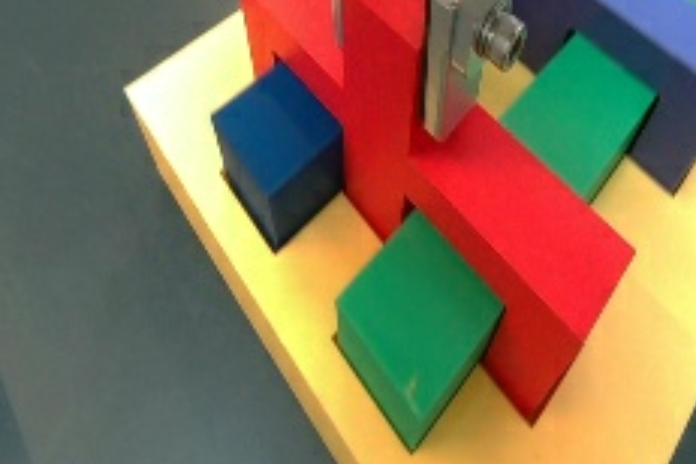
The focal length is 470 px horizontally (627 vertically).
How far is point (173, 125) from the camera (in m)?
0.20
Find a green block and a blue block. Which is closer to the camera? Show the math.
Green block: pixel (417, 320), depth ≈ 14.1 cm
Blue block: pixel (281, 152), depth ≈ 16.7 cm
Compare the depths: 14.1 < 16.7
Closer: green block
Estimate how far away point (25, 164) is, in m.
0.26
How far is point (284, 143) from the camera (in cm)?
16.9
